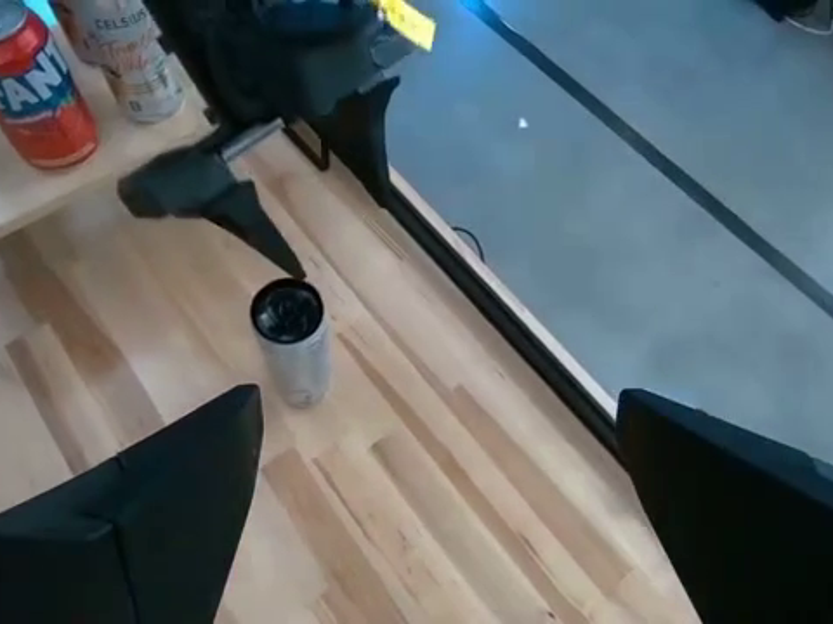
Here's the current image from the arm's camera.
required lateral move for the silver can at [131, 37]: Left.
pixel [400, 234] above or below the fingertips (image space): Above.
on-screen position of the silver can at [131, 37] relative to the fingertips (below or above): Above.
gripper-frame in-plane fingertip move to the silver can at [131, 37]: 215 mm left, 102 mm up.
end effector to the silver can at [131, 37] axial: 370 mm.
